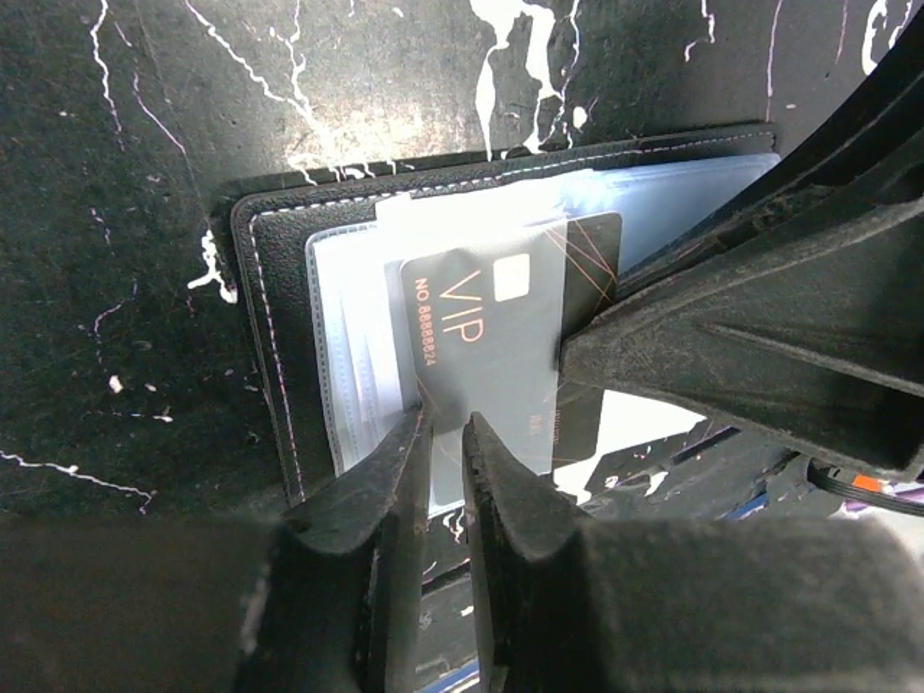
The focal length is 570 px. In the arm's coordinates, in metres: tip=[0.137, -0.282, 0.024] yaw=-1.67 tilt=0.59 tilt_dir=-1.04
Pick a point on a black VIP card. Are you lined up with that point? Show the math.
Black VIP card: at (482, 306)
Going straight down, the gripper lands at: (439, 415)
Error right in the image ≈ 0.012 m
Error up in the image ≈ 0.030 m
Image right, in the arm's axes = (cos(yaw), sin(yaw)) = (cos(-1.67), sin(-1.67)) = (-0.099, -0.995)
Image up, in the arm's axes = (-sin(yaw), cos(yaw)) = (0.995, -0.099)
Move = error right × image right + error up × image up = 0.012 × (-0.099, -0.995) + 0.030 × (0.995, -0.099) = (0.029, -0.015) m
Goal = tip + move = (0.137, -0.282) + (0.029, -0.015) = (0.166, -0.297) m
Distance to move = √(0.029² + (-0.015)²) = 0.033 m
Lined up (within 0.02 m)? 0.033 ≥ 0.02, so no
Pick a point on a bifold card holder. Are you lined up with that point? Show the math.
Bifold card holder: at (275, 224)
Going straight down, the gripper lands at: (439, 415)
Error right in the image ≈ -0.033 m
Error up in the image ≈ 0.056 m
Image right, in the arm's axes = (cos(yaw), sin(yaw)) = (cos(-1.67), sin(-1.67)) = (-0.099, -0.995)
Image up, in the arm's axes = (-sin(yaw), cos(yaw)) = (0.995, -0.099)
Move = error right × image right + error up × image up = -0.033 × (-0.099, -0.995) + 0.056 × (0.995, -0.099) = (0.059, 0.027) m
Goal = tip + move = (0.137, -0.282) + (0.059, 0.027) = (0.196, -0.255) m
Distance to move = √(0.059² + 0.027²) = 0.065 m
Lined up (within 0.02 m)? 0.065 ≥ 0.02, so no
